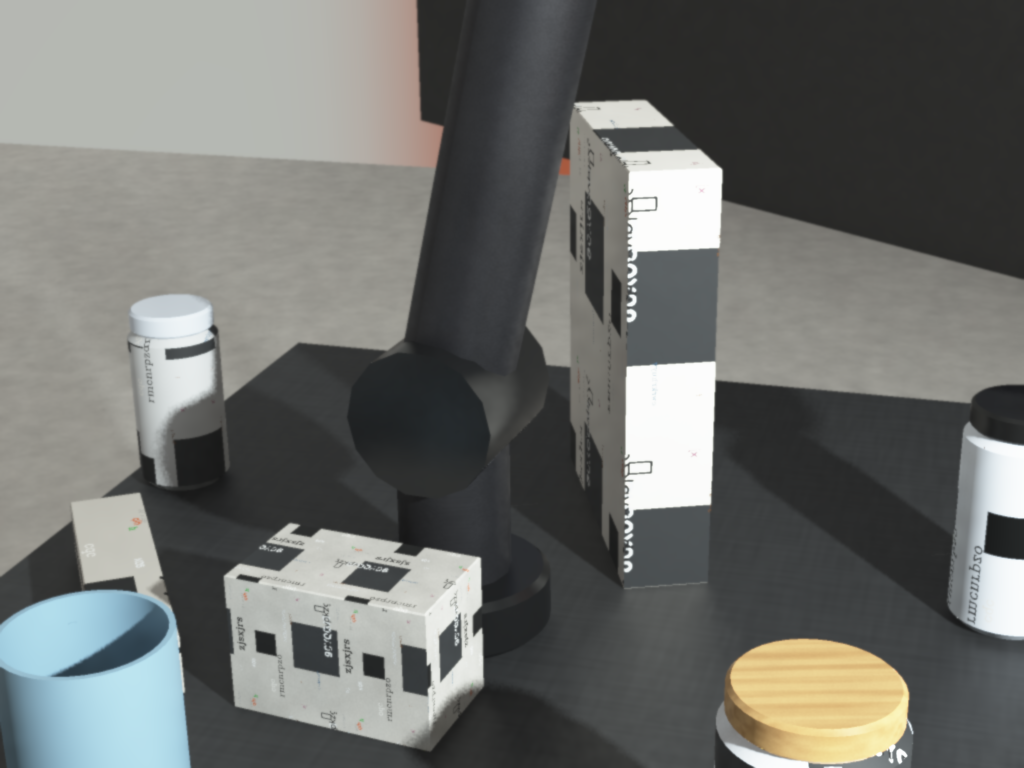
[request] Is it the case that the jar @ column 178, row 391 lies farther from the camera than the box @ column 643, row 337?
[reply] Yes
[request] Say the depth of the point at column 925, row 259. In millimetres, please.
[reply] 4351 mm
[request] Estimate how far from the lens the point at column 1012, row 438 is. In millimetres, please.
[reply] 870 mm
[request] Which is at less depth: the mug @ column 96, row 705 or the point at column 447, row 491?
[reply] The mug @ column 96, row 705
[request] Say which is nearer to the lens: the point at column 825, row 688 or the point at column 928, row 605.
[reply] The point at column 825, row 688
[request] If I'm looking through this camera, how far away is the point at column 1019, row 376 in millimetres?
[reply] 3504 mm
[request] Let me know the depth of the point at column 39, row 226. In millimetres, please.
[reply] 4800 mm
